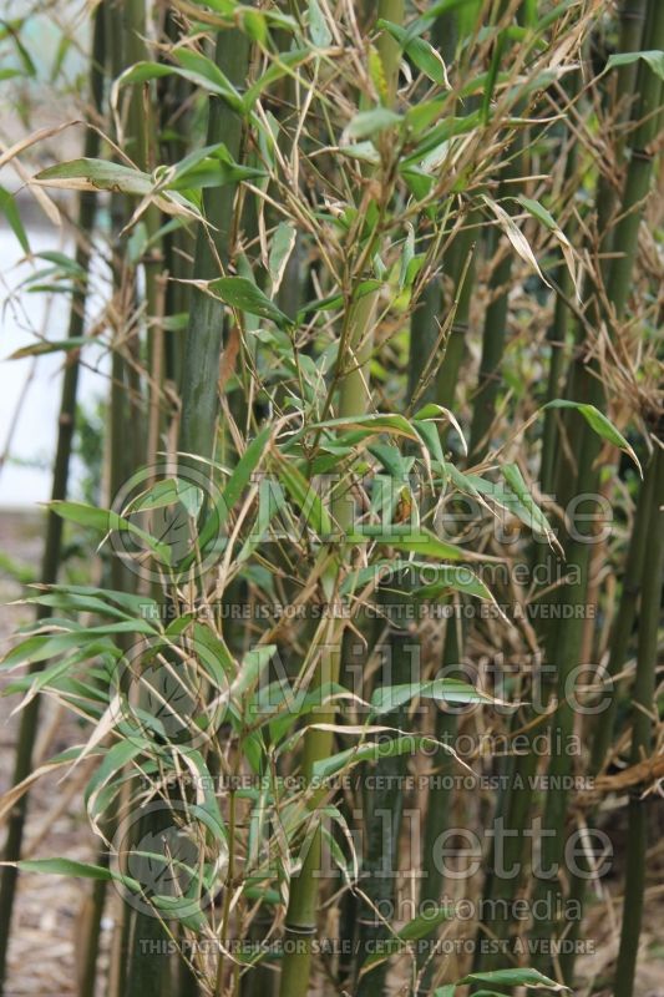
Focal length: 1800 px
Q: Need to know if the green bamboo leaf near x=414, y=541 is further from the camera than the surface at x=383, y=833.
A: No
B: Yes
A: A: No
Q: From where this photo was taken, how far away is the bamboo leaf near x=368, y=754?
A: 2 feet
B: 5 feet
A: B: 5 feet
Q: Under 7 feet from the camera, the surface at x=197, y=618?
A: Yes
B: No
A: A: Yes
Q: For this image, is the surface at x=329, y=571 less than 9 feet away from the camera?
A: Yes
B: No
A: A: Yes
